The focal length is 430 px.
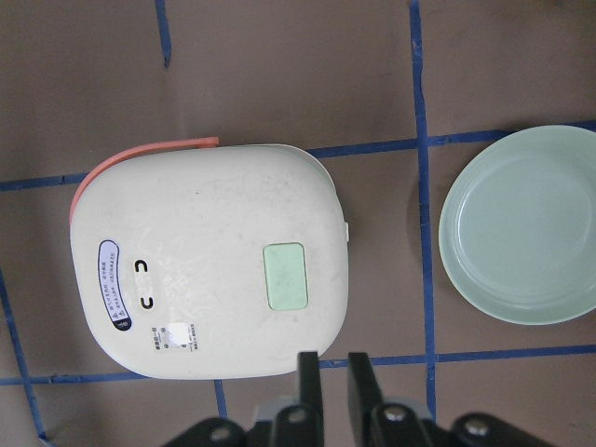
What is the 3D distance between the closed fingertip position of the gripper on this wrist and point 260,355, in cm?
14.1

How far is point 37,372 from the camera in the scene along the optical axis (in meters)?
0.521

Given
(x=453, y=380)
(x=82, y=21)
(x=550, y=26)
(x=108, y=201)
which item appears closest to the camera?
(x=108, y=201)

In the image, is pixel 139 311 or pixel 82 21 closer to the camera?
pixel 139 311

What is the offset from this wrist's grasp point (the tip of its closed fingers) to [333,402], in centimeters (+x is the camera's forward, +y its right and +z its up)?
(34.4, 2.5, -15.3)

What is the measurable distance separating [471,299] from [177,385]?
350mm

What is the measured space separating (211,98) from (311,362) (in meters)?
0.348

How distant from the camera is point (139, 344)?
29.3 centimetres

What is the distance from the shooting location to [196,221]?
0.272 m

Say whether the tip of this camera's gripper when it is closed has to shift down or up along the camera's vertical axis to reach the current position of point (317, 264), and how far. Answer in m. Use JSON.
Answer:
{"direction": "up", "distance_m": 0.032}

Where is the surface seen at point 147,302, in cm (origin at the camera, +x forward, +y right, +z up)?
(28.5, -10.3, -5.4)

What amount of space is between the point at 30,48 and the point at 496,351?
589 mm

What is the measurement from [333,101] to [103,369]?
1.341 feet

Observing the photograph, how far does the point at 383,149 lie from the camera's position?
1.428 ft

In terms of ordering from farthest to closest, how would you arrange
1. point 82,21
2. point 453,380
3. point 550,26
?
point 453,380 > point 82,21 > point 550,26

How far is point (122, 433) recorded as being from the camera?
1.750 ft

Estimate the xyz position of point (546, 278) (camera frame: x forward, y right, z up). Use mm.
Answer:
(445, 251, -60)

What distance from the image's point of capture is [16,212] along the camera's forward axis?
477 mm

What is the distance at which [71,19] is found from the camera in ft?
1.404

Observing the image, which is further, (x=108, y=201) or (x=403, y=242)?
(x=403, y=242)

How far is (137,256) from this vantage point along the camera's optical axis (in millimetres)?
278

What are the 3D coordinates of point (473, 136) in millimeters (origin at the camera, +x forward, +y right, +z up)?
(426, 168, 83)

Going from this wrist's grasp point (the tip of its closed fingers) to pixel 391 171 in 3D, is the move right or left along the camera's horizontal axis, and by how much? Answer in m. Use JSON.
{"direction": "right", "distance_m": 0.079}

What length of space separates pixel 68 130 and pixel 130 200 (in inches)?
9.49

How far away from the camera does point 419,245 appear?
45.5 cm

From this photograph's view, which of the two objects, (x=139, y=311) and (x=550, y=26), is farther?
(x=550, y=26)

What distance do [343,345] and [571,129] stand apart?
0.317 metres
